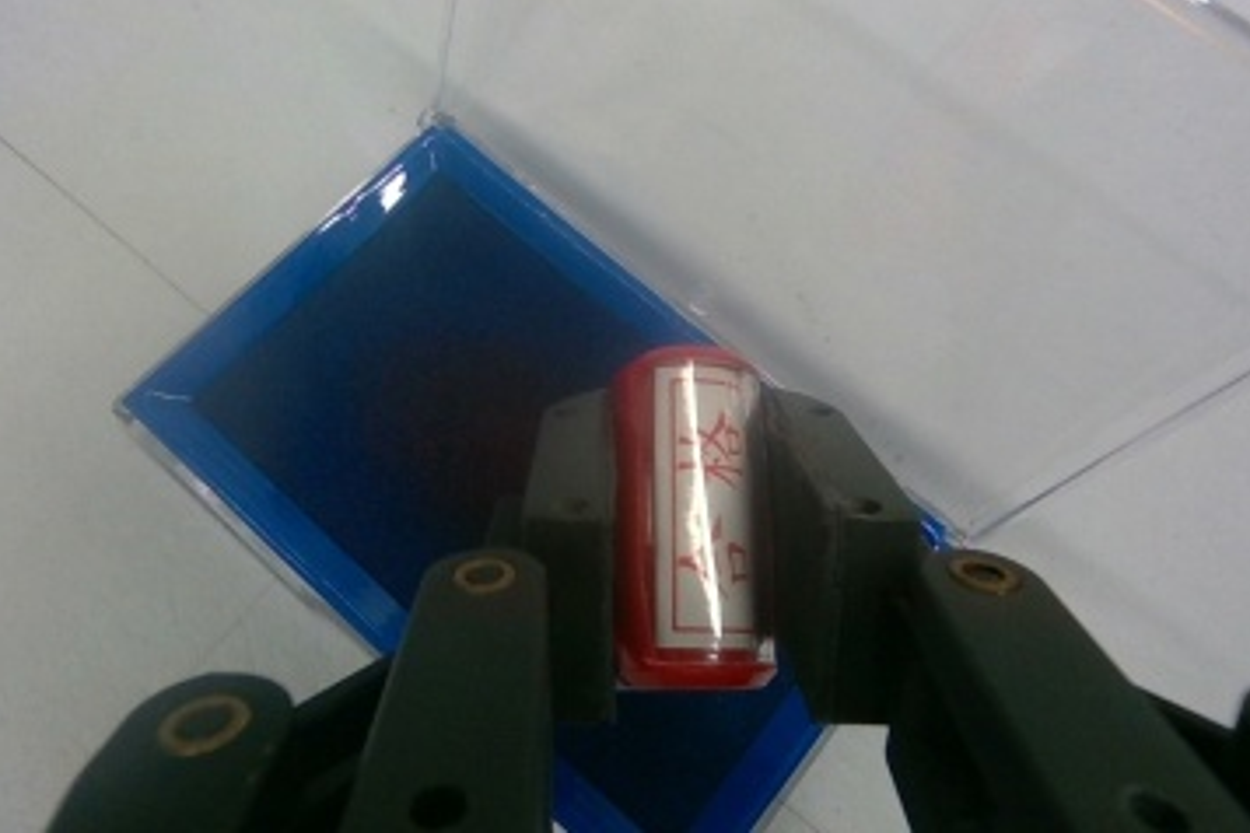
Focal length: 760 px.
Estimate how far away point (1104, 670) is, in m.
0.06
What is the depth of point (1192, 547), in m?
0.16
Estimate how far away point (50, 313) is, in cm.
15.8
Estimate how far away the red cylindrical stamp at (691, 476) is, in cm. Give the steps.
Actual span ≈ 4.0 cm
Edges: (690, 347), (695, 687)
Apparent span = √((695 − 690)² + (687 − 347)²) = 340 px
Distance = focal length × actual span ÷ apparent span = 760 × 4.0 ÷ 340 = 8.9 cm
